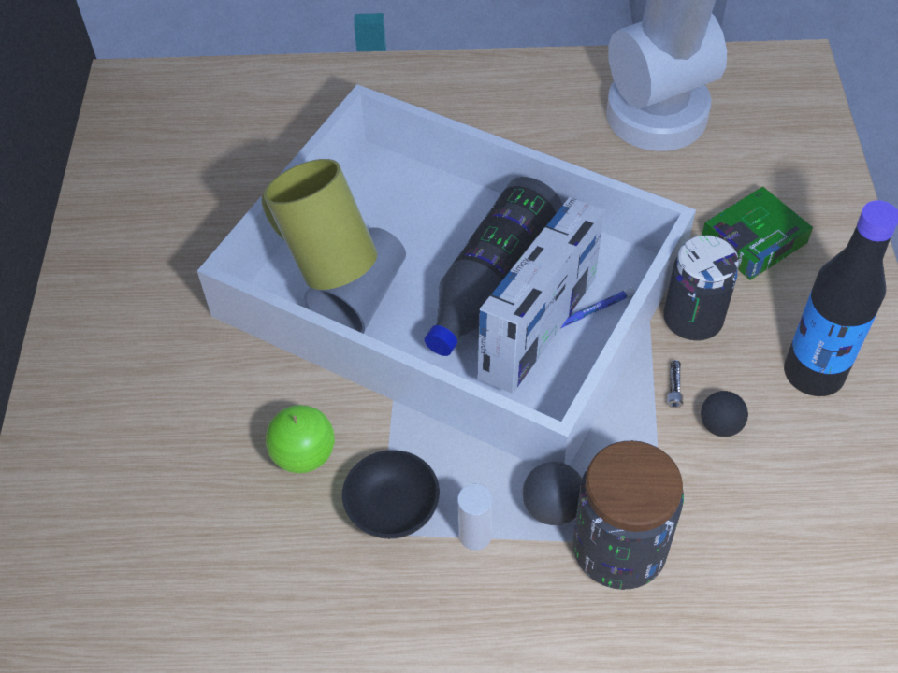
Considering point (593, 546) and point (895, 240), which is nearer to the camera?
point (593, 546)

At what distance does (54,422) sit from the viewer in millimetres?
1119

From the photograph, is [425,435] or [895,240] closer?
[425,435]

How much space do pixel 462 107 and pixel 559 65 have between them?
13.7cm

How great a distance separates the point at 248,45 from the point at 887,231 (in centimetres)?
220.5

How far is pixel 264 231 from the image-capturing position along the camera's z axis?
3.919 ft

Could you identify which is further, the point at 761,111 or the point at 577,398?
the point at 761,111

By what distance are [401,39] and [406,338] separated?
73.26 inches

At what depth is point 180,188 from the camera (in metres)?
1.295

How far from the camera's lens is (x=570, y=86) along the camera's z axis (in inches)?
54.24

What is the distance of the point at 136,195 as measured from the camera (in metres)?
1.290

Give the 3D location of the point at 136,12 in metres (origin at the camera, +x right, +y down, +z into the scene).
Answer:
(-0.802, -0.830, 2.953)

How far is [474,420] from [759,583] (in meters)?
0.290

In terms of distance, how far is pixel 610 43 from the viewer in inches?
50.17

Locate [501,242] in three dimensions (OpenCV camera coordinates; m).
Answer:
(0.053, -0.094, 1.147)

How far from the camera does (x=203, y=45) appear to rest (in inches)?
113.10

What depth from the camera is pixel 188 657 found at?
3.210 ft

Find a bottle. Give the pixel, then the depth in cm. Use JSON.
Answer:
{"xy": [490, 258], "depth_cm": 113.5}
